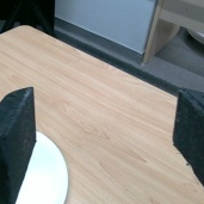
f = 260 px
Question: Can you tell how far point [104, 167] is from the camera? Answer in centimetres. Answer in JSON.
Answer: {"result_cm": 40.8}

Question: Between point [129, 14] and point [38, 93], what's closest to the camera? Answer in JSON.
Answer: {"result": "point [38, 93]"}

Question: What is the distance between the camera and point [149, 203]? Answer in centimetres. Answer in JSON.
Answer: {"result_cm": 37.6}

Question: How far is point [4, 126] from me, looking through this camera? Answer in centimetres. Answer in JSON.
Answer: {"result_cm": 7.2}

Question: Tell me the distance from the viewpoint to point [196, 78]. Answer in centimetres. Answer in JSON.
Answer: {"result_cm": 161.7}

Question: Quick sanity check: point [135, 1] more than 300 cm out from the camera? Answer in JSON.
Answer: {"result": false}

